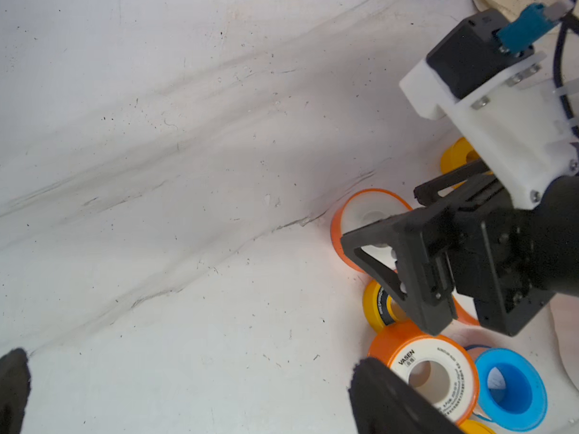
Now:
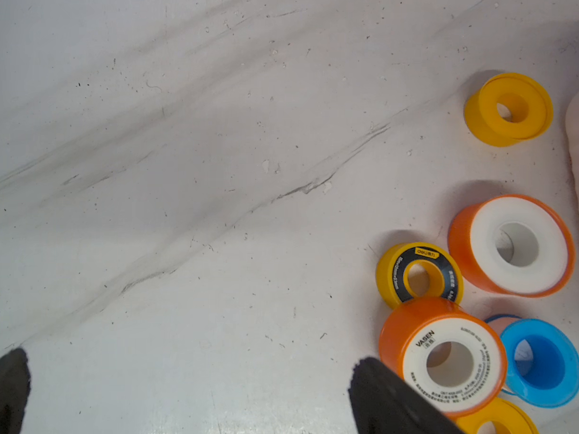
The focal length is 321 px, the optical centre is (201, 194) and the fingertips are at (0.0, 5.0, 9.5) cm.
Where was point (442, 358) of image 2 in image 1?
[423, 380]
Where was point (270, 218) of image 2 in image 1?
[270, 246]
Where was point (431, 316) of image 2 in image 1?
[411, 337]
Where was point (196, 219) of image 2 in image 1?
[203, 243]
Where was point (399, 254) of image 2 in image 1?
[383, 282]
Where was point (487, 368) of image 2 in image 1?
[461, 386]
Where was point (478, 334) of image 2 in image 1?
[453, 354]
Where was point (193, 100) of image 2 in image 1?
[205, 138]
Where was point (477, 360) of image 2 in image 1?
[452, 378]
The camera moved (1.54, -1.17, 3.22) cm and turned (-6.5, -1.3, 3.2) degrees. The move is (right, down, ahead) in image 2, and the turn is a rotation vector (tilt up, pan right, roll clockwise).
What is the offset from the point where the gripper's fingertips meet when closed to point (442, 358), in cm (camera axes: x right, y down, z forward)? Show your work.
Match in image 1: (423, 380)
Lens distortion: small
With the camera's turn undone = (423, 380) rotated by (6.5, 1.3, -3.2) degrees = (430, 325)
Parallax in y = 325 - 358 = -33 px
Pixels from centre = 325 - 194 = 131 px
Depth = (focal length · move down - pixels from centre · move ahead) / parallax = (321 · (-1.17) - 131 · 3.22) / (-33) = (-375.57 - 421.82) / (-33) = -797.39 / (-33) = 24.2 cm
Right of the camera ≈ 18.3 cm
Down from the camera ≈ 11.7 cm
Offset = (right, down, depth) - fingertips = (18.3, 11.7, 24.2) - (0.0, 5.0, 9.5) = (18.3, 6.7, 14.7) cm
Is that point where the fingertips would close? no
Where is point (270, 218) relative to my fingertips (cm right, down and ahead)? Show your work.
Match in image 1: (270, 246)
Lens distortion: small, but non-square pixels can throw off triangulation
Depth ≈ 27.8 cm
Right of the camera = (x - centre x) · depth / focal length = (270 - 201) · 27.8 / 321 = 6.0 cm
Down from the camera = (y - centre y) · depth / focal length = (218 - 194) · 27.8 / 321 = 2.1 cm
Offset = (right, down, depth) - fingertips = (6.0, 2.1, 27.8) - (0.0, 5.0, 9.5) = (6.0, -2.9, 18.3) cm
Is that point where the fingertips would close? no
